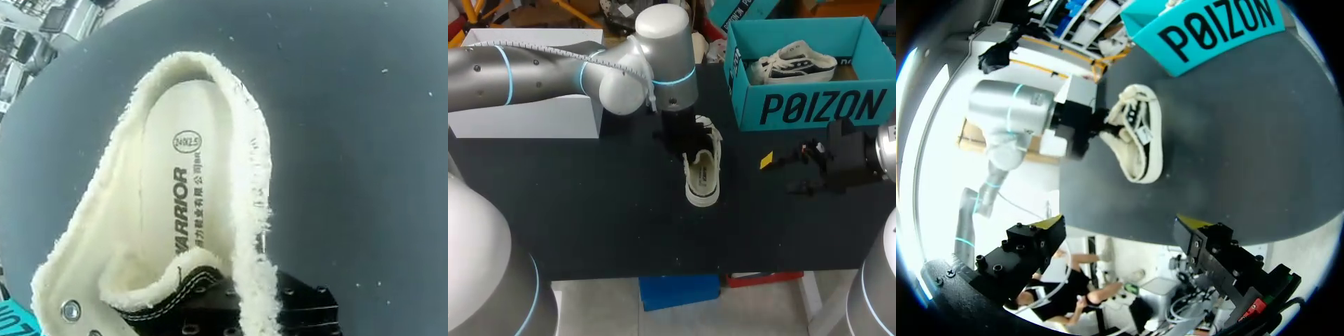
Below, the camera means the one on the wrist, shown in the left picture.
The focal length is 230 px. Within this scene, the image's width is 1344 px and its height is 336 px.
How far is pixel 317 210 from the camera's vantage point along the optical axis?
0.396 feet

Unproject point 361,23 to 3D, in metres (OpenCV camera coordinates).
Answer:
(0.096, -0.112, 0.123)

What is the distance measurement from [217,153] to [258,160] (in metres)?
0.031

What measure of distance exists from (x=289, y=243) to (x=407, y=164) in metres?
0.089

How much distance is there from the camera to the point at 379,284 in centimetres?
10.3

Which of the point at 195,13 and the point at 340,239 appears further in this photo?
the point at 195,13

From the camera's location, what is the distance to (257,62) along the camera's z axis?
0.467 ft

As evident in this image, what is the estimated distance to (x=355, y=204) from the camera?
0.375 feet

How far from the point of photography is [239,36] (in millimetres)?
150

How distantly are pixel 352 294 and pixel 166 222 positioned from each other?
116 millimetres

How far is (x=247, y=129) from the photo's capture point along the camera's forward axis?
0.275 feet

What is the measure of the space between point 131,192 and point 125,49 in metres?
0.157

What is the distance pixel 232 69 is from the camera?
147 millimetres

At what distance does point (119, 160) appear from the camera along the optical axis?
102 mm

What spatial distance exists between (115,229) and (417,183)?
0.168 meters

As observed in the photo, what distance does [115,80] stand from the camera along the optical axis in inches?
7.17

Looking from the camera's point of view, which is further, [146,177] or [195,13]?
[195,13]

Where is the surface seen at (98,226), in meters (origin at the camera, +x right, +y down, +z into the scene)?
(-0.055, 0.024, 0.086)

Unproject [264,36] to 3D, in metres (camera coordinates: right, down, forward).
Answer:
(0.026, -0.095, 0.143)

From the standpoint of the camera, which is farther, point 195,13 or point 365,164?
point 195,13

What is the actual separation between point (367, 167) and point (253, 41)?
0.114 m
